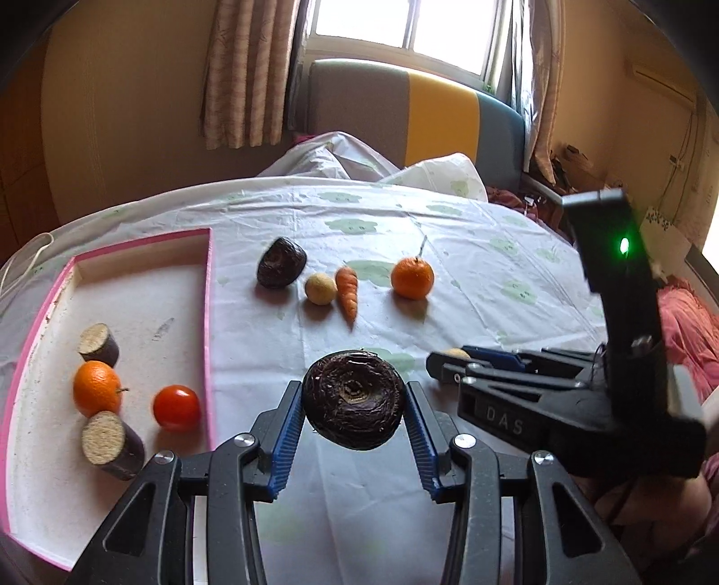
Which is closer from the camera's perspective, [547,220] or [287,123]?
[287,123]

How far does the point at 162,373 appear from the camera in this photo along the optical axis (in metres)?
0.156

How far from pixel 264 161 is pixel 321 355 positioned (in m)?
1.097

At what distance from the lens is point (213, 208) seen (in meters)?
0.332

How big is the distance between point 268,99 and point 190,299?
957mm

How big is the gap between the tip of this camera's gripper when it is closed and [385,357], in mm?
75

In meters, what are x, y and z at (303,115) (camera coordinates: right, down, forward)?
(-0.201, -0.799, 0.890)

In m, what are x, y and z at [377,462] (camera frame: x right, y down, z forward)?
(0.014, 0.085, 0.142)

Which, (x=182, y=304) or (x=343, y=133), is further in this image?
(x=343, y=133)

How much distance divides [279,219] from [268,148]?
0.876m

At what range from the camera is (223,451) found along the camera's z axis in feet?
0.225

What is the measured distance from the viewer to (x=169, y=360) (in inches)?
6.50

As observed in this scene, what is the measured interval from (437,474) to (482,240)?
393 millimetres

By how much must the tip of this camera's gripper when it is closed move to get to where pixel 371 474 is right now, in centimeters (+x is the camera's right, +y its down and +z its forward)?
(1.0, 5.5, 0.5)

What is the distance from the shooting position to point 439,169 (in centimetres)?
61.8

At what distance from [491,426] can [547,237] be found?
21.91 inches

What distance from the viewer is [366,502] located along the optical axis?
0.123 meters

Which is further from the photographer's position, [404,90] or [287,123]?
[287,123]

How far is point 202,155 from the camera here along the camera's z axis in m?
0.924

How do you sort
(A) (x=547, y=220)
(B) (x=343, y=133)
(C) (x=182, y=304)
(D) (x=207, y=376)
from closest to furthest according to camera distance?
(D) (x=207, y=376) < (C) (x=182, y=304) < (B) (x=343, y=133) < (A) (x=547, y=220)

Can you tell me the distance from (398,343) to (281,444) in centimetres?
14.8

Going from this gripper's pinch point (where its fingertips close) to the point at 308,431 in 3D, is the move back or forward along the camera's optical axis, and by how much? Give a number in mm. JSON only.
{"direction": "forward", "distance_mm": 20}

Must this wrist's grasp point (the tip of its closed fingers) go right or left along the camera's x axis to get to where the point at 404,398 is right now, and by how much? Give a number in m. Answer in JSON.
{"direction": "right", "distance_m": 0.021}

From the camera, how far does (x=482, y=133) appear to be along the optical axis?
997 mm

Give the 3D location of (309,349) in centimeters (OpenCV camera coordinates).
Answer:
(-3.2, 2.5, 19.8)

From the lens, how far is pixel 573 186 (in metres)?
1.283

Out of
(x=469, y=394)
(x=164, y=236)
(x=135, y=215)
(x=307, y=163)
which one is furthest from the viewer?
(x=307, y=163)
